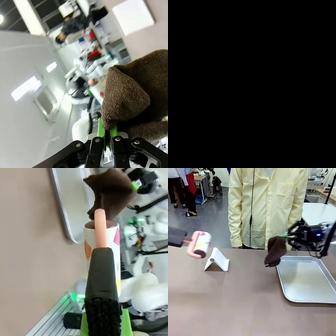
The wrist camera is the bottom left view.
(1) does pixel (62, 262) exceed 300 millimeters in distance from the camera
(yes/no)
Solution: Yes
(2) How far from the camera would you say pixel (62, 286) is in mm? Roughly is fine.
Solution: 657 millimeters
(3) What is the direct line distance between pixel (62, 286) and the handle at (103, 278) in mm? Roughly is fine.
Solution: 545 millimeters
(4) Pixel (12, 236) and pixel (135, 295): how much farther off is the second one in mm? Roughly is fine.
Solution: 322 millimeters
(5) Is distance camera to pixel (0, 215) smaller than 300 millimeters? (yes/no)
Solution: No
(6) Can you estimate how far pixel (12, 236) is from pixel (27, 176) in mm? Roughly is fine.
Solution: 191 millimeters
(7) Does the camera see pixel (27, 176) at a greater distance than the handle at (103, 278)? (yes/no)
Solution: Yes
(8) I'd like the distance from the camera to pixel (64, 273). (Unit: mm) Roughly is fine.
Solution: 678 millimeters
